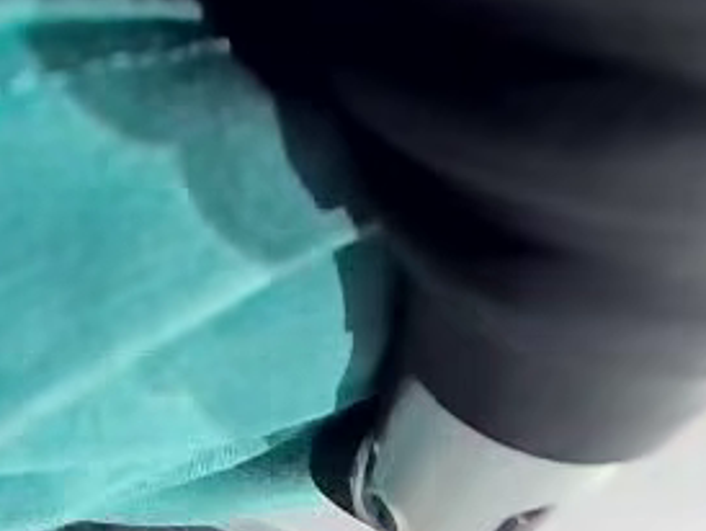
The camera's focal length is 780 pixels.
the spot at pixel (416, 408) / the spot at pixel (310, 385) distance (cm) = 1.1
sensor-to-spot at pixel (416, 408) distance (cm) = 8.0
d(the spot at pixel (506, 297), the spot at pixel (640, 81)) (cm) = 2.0
